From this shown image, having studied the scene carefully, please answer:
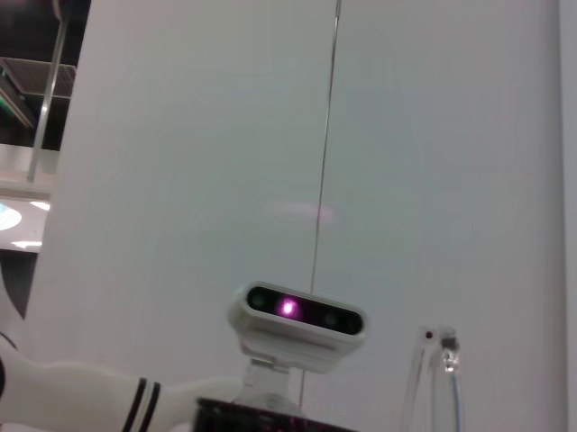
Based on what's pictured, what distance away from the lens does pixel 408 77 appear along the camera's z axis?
795 millimetres

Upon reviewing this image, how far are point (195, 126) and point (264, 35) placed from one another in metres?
0.17

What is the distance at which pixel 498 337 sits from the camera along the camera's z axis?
0.72m

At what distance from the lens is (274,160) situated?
756 millimetres

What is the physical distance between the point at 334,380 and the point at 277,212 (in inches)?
9.07

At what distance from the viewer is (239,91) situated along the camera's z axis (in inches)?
30.69

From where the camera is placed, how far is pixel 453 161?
2.514 feet

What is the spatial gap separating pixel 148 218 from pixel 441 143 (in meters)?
0.42

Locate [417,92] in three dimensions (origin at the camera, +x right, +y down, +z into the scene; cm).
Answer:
(17.7, -18.1, 79.0)

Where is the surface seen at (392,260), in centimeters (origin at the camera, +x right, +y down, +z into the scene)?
(13.1, 5.8, 73.1)

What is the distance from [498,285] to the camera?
73.0 centimetres

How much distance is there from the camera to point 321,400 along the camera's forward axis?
690 millimetres

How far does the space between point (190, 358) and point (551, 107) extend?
2.004 feet

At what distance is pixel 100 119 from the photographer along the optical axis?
761 mm

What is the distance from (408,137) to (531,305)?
10.99 inches

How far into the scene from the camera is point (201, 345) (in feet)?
2.28

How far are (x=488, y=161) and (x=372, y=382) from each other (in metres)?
0.34

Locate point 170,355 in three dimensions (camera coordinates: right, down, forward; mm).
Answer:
(-156, 174, 692)
